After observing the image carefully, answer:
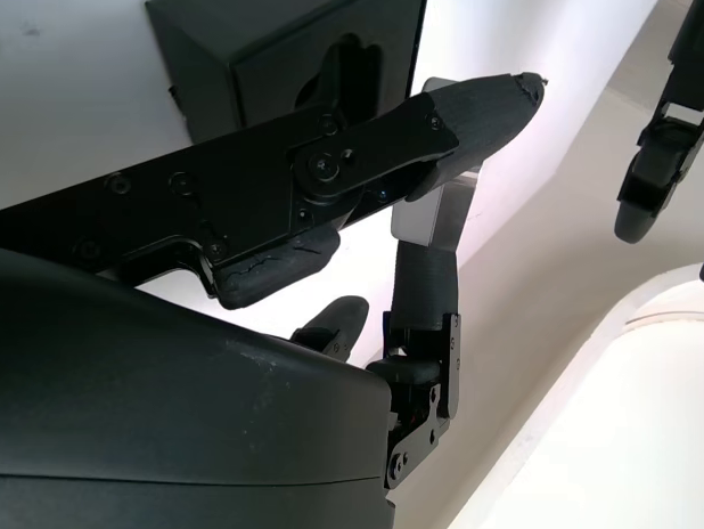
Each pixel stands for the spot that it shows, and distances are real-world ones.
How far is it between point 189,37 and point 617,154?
1.284 m

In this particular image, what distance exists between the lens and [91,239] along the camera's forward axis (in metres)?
0.070

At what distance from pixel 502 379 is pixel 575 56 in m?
0.688

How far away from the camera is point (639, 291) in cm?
83.4

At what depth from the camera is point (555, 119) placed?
602 mm

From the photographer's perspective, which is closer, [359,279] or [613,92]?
[359,279]

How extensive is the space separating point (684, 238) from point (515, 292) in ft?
1.400

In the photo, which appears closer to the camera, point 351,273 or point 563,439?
point 351,273

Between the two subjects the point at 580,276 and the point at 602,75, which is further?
the point at 580,276

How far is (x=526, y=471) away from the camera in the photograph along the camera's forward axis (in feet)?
2.787

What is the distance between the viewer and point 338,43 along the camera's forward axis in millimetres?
142

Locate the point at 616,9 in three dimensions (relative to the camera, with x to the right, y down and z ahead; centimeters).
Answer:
(29.6, -28.5, 49.1)

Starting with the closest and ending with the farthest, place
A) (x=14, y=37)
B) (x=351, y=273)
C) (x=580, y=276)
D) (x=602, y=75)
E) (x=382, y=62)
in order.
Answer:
(x=14, y=37), (x=382, y=62), (x=351, y=273), (x=602, y=75), (x=580, y=276)

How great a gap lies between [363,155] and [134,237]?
4.3 centimetres

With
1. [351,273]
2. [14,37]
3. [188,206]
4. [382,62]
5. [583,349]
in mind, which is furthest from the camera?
[583,349]

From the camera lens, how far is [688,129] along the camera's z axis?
0.717ft

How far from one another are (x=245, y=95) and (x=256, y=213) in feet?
0.216

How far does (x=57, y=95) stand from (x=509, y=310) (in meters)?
1.024

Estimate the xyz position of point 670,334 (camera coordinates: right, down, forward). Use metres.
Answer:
(0.697, 0.153, 0.960)

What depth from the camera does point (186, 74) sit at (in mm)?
138

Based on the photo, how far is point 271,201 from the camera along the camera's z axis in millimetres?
82

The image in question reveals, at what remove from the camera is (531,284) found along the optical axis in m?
1.055

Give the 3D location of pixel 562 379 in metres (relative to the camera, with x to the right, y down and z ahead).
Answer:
(0.375, 0.204, 0.789)
